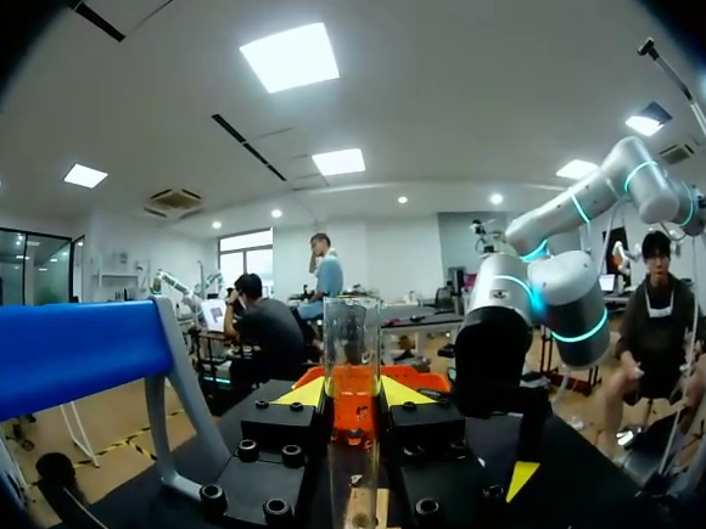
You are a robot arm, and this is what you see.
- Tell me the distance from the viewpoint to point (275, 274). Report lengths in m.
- 5.52 m.
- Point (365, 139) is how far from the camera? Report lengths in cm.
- 269 cm.
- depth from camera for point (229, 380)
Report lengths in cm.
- 213 cm.
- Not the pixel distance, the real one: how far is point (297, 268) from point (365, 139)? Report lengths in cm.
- 342 cm.
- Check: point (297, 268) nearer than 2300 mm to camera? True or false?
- False.
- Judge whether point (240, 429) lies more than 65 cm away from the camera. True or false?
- False.
